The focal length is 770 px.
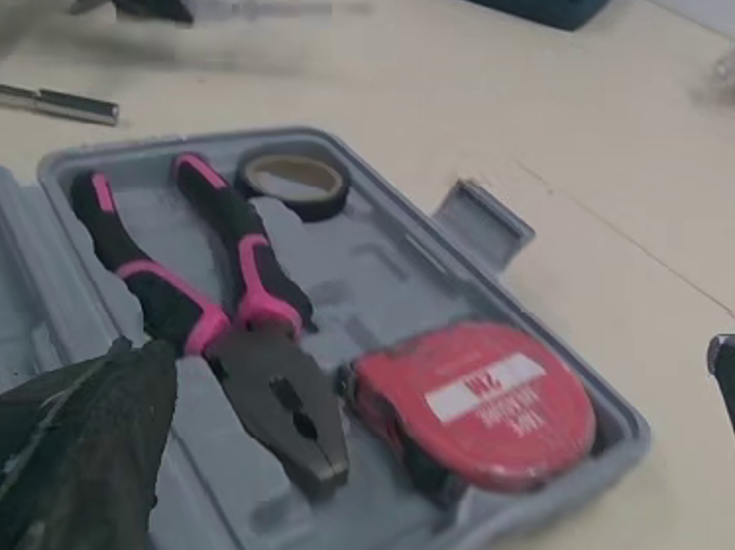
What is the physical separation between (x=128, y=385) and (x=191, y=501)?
0.094m

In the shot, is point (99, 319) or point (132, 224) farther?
point (132, 224)

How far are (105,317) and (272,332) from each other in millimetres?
45

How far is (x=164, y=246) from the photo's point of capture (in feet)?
0.846

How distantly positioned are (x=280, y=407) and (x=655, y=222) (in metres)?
0.229

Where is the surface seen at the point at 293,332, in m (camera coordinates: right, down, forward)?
(-0.021, 0.017, 0.226)

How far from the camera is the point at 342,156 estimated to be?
31.5 cm

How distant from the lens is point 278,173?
0.305 metres

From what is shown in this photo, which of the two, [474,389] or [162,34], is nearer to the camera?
[474,389]

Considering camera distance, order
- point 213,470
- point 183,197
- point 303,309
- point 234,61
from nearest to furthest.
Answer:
point 213,470
point 303,309
point 183,197
point 234,61

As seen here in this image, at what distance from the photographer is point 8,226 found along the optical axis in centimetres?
23.8

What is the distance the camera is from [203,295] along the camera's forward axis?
0.748 feet

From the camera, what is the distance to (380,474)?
0.204 meters

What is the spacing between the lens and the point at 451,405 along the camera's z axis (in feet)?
0.676

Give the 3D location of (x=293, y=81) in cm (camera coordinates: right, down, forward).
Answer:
(-3.8, -10.1, 41.1)

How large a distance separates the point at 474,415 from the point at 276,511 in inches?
2.27

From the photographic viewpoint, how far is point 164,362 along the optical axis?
101 millimetres

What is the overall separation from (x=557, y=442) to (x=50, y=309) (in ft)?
0.455

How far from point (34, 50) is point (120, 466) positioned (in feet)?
1.186

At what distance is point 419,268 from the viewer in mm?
267

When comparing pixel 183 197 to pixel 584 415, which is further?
pixel 183 197

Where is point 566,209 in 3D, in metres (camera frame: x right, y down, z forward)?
(0.090, -0.029, 0.352)

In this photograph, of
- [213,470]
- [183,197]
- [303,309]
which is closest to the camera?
[213,470]
